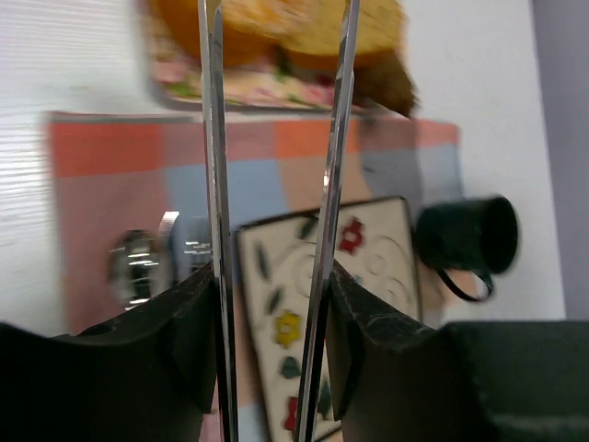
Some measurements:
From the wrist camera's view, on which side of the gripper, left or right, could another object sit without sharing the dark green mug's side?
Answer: Left
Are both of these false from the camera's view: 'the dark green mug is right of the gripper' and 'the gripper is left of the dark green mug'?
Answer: No
